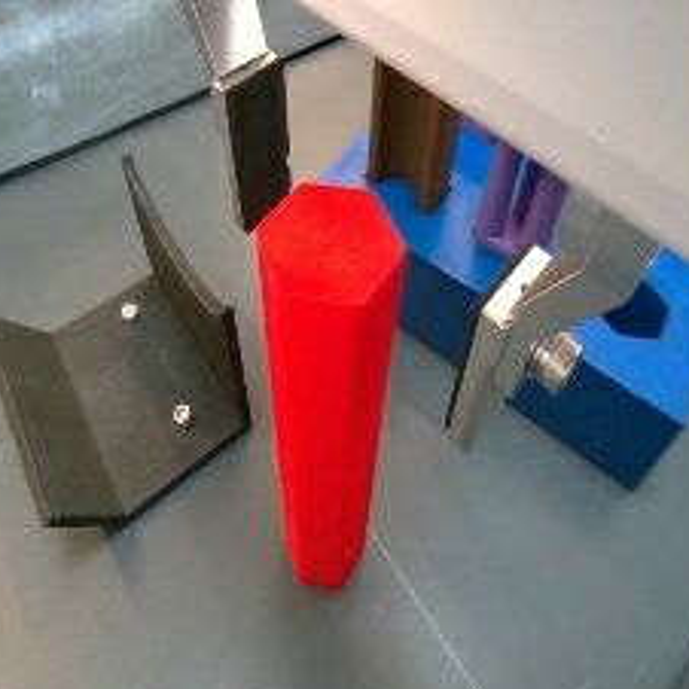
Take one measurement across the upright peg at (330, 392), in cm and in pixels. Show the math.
Real size ≈ 15.2 cm
Opposite edges: (330, 184), (330, 589)
Apparent size = 589 − 184 = 405 px
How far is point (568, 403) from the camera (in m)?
0.262
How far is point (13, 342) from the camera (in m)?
0.269
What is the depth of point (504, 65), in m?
0.074
